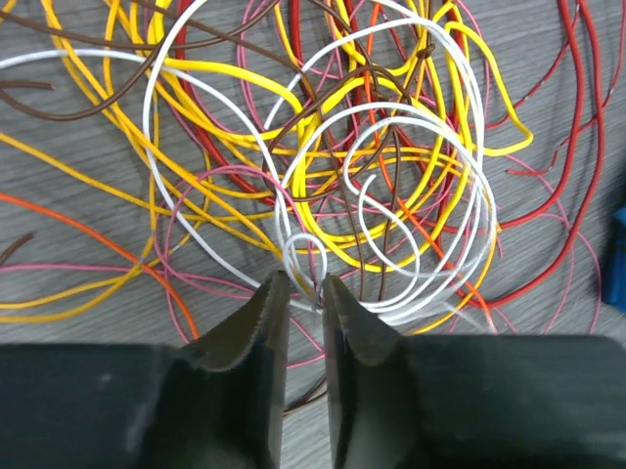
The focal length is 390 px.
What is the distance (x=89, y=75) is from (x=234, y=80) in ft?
0.159

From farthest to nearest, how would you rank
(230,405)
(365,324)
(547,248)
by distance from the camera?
(547,248) > (365,324) > (230,405)

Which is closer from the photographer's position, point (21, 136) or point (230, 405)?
point (230, 405)

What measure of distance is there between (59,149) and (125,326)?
0.212 ft

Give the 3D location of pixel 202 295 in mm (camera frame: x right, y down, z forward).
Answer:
(-43, 23, 149)

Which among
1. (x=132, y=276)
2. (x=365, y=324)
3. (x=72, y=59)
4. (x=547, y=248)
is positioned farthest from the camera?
(x=547, y=248)

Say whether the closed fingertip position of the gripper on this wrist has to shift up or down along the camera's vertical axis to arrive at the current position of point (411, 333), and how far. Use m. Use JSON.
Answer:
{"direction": "down", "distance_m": 0.030}

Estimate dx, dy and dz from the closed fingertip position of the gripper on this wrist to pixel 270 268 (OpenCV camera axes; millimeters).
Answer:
(-15, -5, 9)

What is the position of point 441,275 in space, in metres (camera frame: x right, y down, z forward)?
(0.060, 0.018, 0.181)

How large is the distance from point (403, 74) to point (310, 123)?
5.5cm

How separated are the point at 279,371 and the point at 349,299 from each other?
0.098 feet

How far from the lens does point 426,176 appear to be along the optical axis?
165 mm

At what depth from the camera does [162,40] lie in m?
0.118

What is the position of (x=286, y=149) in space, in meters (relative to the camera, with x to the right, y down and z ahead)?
(-0.011, -0.033, 0.148)

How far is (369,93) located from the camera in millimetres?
152

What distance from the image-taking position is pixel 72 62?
12.4 centimetres

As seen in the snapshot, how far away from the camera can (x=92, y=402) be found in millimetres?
31

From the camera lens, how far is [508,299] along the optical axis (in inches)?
8.28

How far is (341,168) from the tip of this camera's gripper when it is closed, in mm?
49

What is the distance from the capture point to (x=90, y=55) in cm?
11.6

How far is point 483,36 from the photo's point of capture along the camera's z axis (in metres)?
0.195

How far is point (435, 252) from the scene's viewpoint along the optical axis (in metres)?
0.191

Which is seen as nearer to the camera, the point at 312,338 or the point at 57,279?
the point at 57,279

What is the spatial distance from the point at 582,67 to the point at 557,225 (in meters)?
0.090

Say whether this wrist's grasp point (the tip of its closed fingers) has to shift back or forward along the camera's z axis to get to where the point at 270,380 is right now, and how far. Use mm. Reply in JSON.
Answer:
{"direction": "back", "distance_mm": 75}

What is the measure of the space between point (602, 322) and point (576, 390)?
0.936ft
